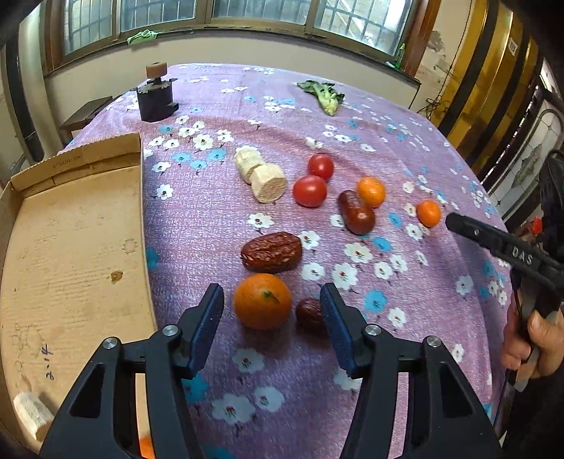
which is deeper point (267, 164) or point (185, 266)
point (267, 164)
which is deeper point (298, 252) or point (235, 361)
point (298, 252)
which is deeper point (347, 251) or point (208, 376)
point (347, 251)
